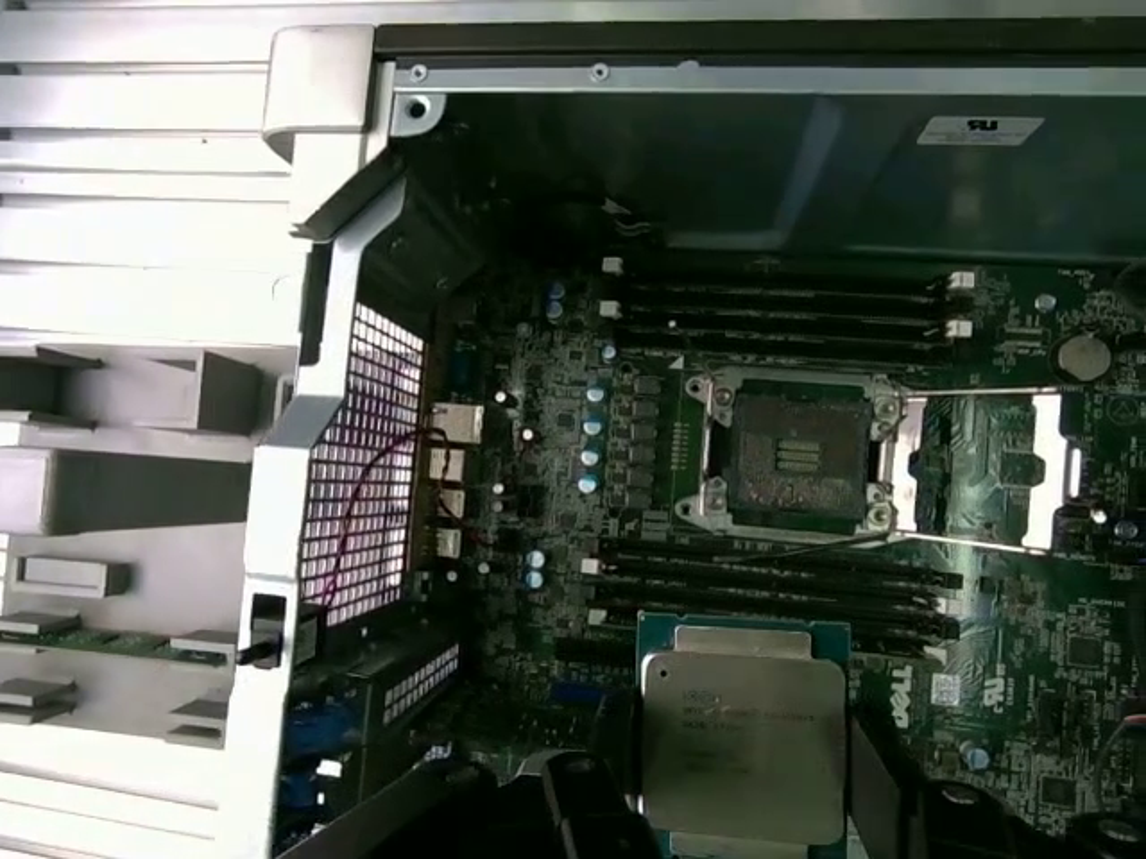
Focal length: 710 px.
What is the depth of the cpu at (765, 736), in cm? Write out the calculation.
Actual span ≈ 4.0 cm
Edge pixels: (641, 736), (847, 736)
Span in the image = 847 − 641 = 206 px
Depth = focal length × actual span ÷ span in the image = 710 × 4.0 ÷ 206 = 13.8 cm
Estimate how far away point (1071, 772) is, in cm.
27.6
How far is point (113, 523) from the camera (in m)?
0.250
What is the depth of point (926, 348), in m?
0.293
